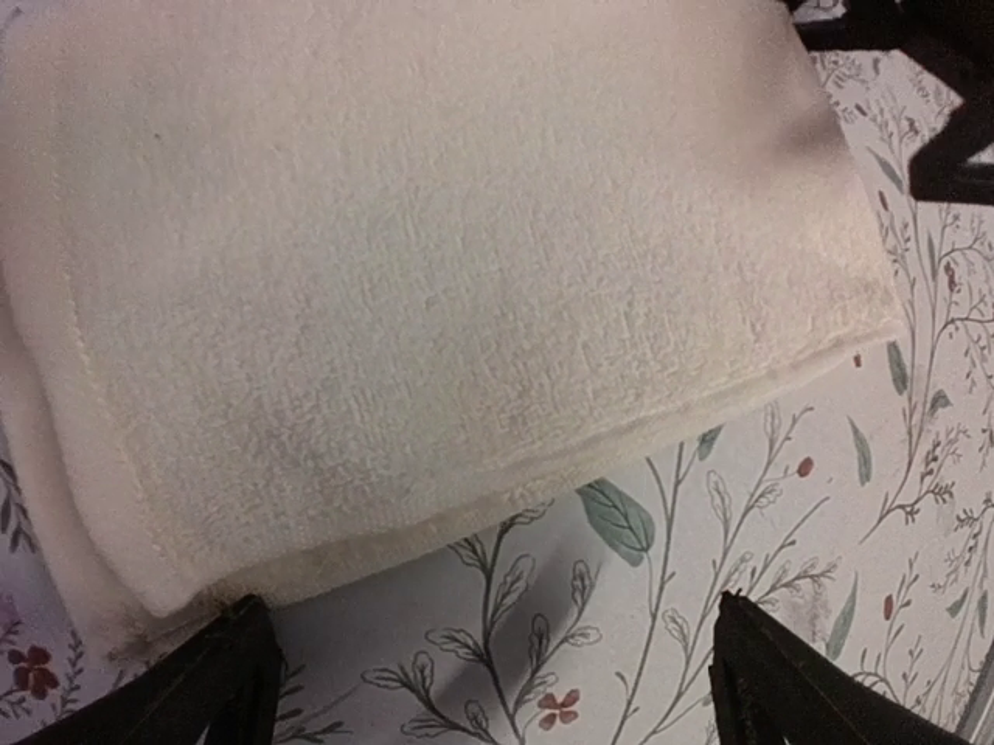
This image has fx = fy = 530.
The axial distance from the jaws to the towel at column 420, row 280 is four centimetres.
With respect to the fingers, the towel at column 420, row 280 is located on the left.
Looking through the wrist camera, the vertical separation between the gripper's forward line and the towel at column 420, row 280 is six centimetres up.
